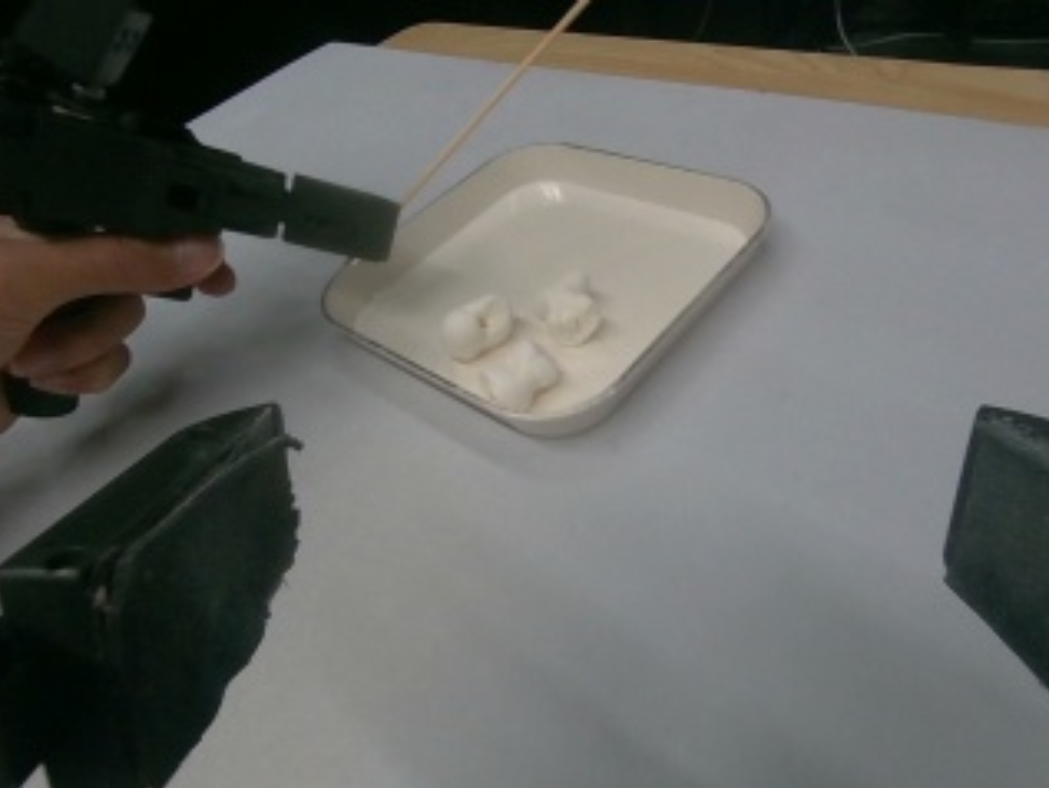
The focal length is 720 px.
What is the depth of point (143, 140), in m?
0.22
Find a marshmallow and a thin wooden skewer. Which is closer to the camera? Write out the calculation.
Marshmallow: at (481, 322), depth ≈ 27.6 cm
Thin wooden skewer: at (435, 167), depth ≈ 40.3 cm
Depths: 27.6 < 40.3
Closer to the camera: marshmallow
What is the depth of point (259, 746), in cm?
19.4
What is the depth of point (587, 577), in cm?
21.0
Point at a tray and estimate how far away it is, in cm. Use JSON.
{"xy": [564, 210], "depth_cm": 34.7}
